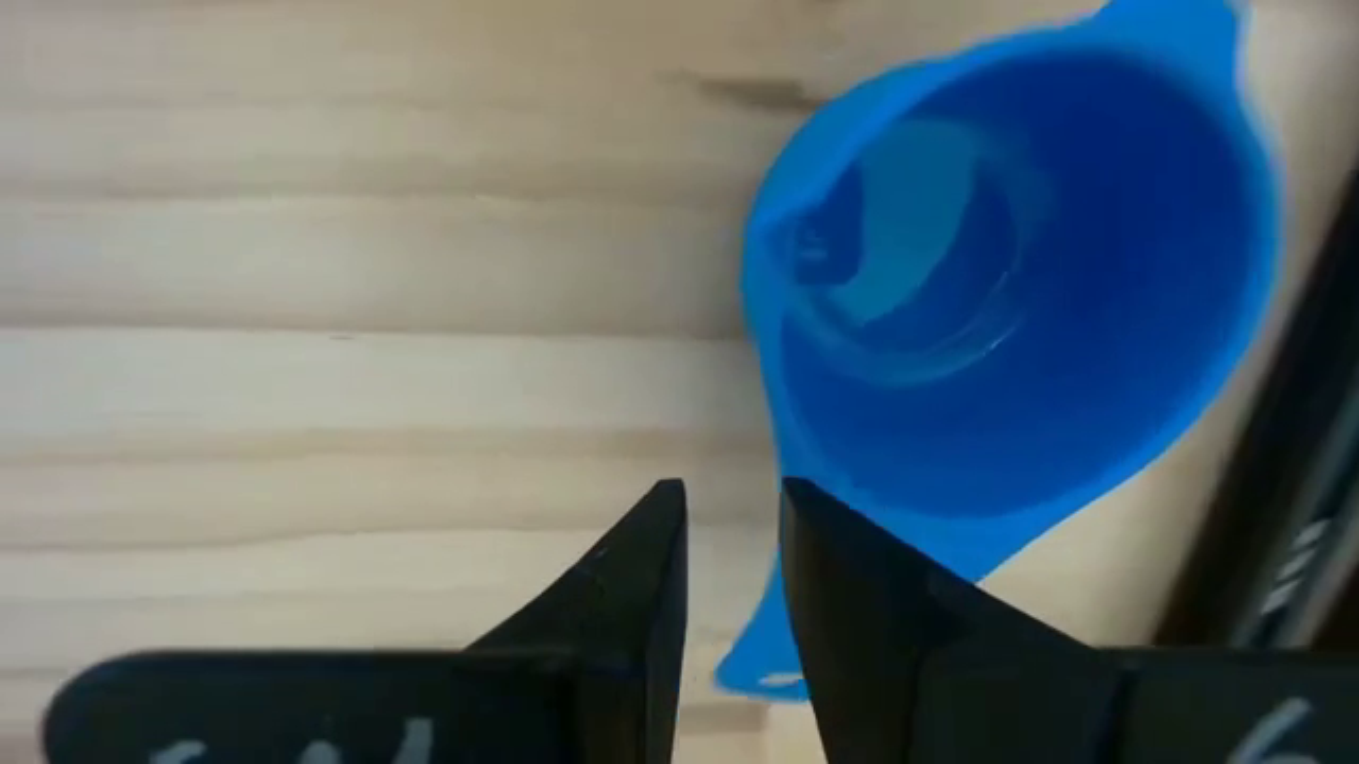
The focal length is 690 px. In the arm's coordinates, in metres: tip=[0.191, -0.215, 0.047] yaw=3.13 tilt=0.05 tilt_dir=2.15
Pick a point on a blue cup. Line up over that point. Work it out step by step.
Blue cup: pixel (999, 319)
Going straight down, the gripper lands at: (709, 369)
Offset right in the picture ≈ 0.066 m
Offset up in the picture ≈ 0.013 m
Picture right, in the arm's axes = (cos(yaw), sin(yaw)) = (cos(3.13), sin(3.13)) = (-1.000, 0.012)
Picture up, in the arm's axes = (-sin(yaw), cos(yaw)) = (-0.012, -1.000)
Move = offset right × picture right + offset up × picture up = 0.066 × (-1.000, 0.012) + 0.013 × (-0.012, -1.000) = (-0.066, -0.012) m
New position = tip + move = (0.191, -0.215) + (-0.066, -0.012) = (0.125, -0.227) m
Length of the move = √((-0.066)² + (-0.012)²) = 0.067 m
Already lined up (within 0.02 m)? 0.067 ≥ 0.02, so no
